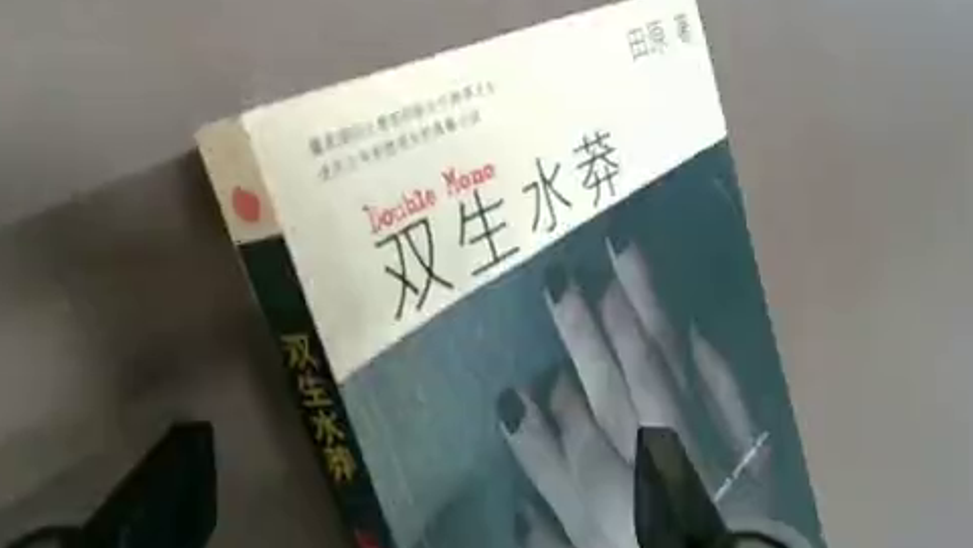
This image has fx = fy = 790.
Input: What lateral offset do the fingertips have to make up to be aligned with the book?
Output: Right 13 mm
Input: how far ahead along the gripper direction is the book
Output: 22 mm
